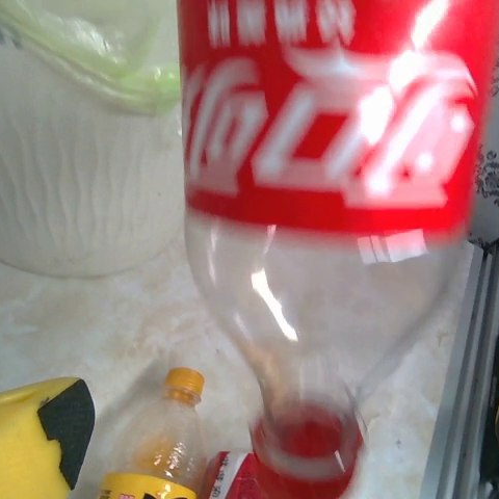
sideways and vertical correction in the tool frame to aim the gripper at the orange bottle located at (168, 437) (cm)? Move the gripper 8.6 cm left and 16.6 cm down.
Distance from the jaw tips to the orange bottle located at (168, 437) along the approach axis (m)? About 0.127 m, forward only.
